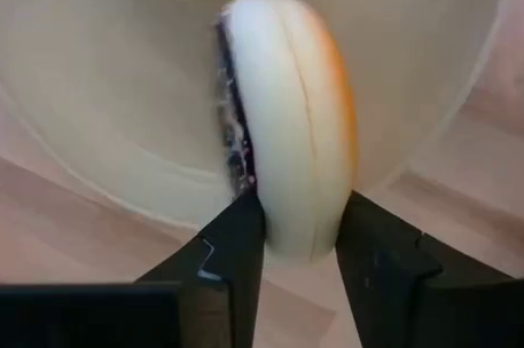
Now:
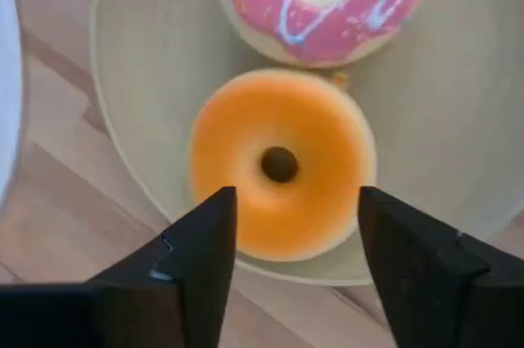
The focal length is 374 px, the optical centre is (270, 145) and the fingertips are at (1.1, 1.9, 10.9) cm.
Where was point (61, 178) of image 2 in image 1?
[10, 175]
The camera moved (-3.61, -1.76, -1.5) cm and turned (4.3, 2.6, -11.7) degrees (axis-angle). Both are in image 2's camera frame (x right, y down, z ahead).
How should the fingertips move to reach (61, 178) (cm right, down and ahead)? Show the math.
Match in image 1: (10, 175)
Lens distortion: small
Corrected for the turn = (10, 175) rotated by (-4.3, -2.6, 11.7) degrees = (-21, 147)
Shift in x = -21 - 61 = -82 px
Pixels from centre = -21 - 270 = -291 px
Depth = (focal length * move right - pixels from centre * move ahead) / shift = (374 * (-3.61) - (-291) * (-1.5)) / (-82) = (-1350.14 - 436.5) / (-82) = -1786.64 / (-82) = 21.8 cm
Right of the camera = (x - centre x) * depth / focal length = (61 - 270) * 21.8 / 374 = -12.2 cm
Down from the camera = (y - centre y) * depth / focal length = (178 - 145) * 21.8 / 374 = 1.9 cm
From the fingertips = (right, down, depth) - fingertips = (-12.2, 1.9, 21.8) - (1.1, 1.9, 10.9) = (-13.3, 0.0, 10.9) cm
Between the fingers? no
